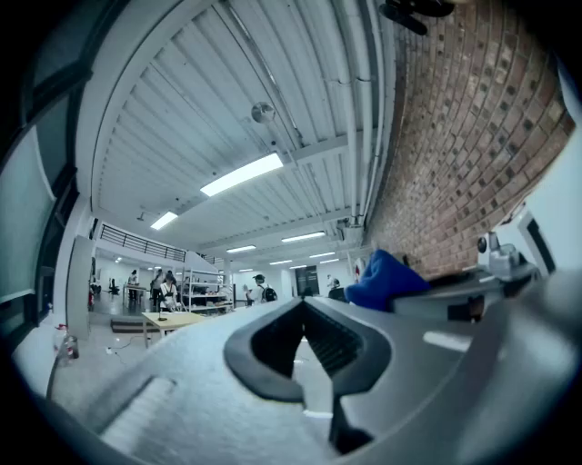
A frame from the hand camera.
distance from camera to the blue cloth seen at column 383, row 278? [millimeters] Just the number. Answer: 109
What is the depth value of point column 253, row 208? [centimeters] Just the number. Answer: 267.7
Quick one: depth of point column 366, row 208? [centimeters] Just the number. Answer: 223.4
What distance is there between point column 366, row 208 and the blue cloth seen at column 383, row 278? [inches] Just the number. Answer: 97.1
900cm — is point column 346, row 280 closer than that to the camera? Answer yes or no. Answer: yes
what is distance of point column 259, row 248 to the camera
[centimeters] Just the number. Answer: 468.3
